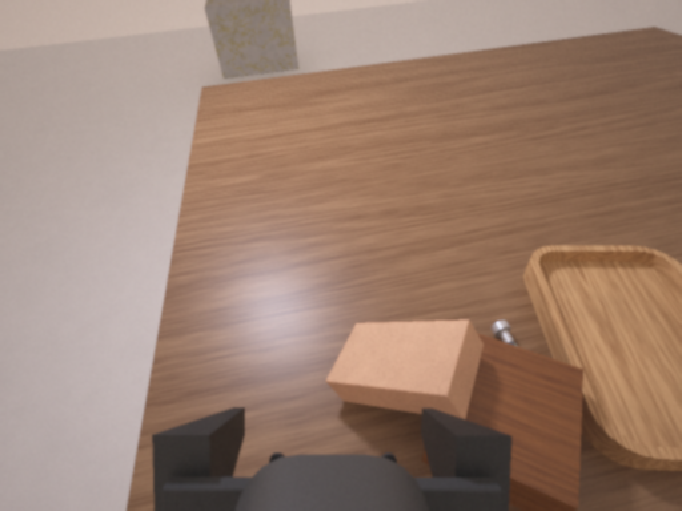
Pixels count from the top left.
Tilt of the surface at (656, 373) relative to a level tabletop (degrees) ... 0 degrees
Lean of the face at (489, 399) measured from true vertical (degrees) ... 90 degrees
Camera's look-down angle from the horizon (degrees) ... 45 degrees
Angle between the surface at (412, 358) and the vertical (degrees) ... 57 degrees
